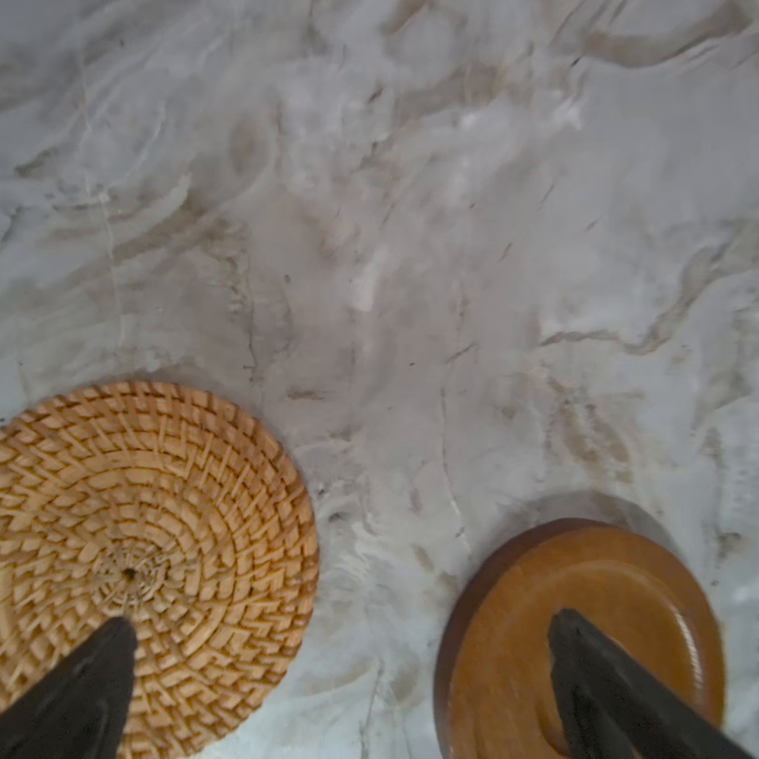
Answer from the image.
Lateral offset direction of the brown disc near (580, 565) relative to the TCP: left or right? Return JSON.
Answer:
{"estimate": "right"}
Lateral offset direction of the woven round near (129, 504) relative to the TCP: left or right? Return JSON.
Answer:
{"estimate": "left"}
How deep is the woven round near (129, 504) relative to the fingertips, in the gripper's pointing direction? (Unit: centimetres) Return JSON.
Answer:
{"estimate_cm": 3.9}
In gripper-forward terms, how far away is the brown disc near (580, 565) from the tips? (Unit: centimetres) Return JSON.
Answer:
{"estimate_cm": 4.5}
